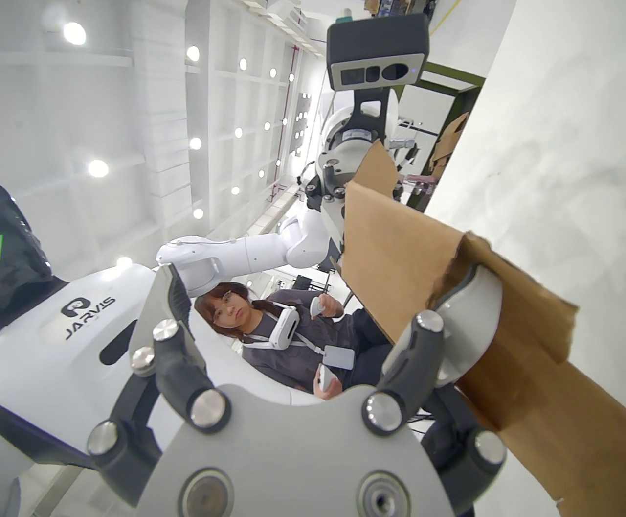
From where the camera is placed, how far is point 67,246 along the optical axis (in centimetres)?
315.4

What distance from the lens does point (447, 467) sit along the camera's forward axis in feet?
0.197

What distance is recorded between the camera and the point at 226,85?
4538 millimetres

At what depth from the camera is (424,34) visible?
135 millimetres

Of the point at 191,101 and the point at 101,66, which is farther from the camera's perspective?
the point at 191,101

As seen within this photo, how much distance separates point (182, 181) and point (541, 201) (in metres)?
5.072

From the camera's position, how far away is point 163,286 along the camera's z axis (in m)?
0.099

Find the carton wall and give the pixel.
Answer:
(391, 244)

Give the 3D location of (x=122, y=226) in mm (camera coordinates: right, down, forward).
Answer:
(-3053, -369, 3873)

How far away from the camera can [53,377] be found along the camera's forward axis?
248 millimetres

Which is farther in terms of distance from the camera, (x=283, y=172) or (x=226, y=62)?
(x=283, y=172)

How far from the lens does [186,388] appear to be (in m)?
0.063

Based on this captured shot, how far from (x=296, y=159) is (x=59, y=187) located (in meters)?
5.365

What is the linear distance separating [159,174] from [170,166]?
0.249 metres

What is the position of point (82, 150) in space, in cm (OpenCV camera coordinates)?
(-302.2, -133.8, 302.6)

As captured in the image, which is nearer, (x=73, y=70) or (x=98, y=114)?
(x=73, y=70)

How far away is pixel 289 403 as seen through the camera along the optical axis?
14.59 inches

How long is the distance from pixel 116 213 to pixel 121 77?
2009mm
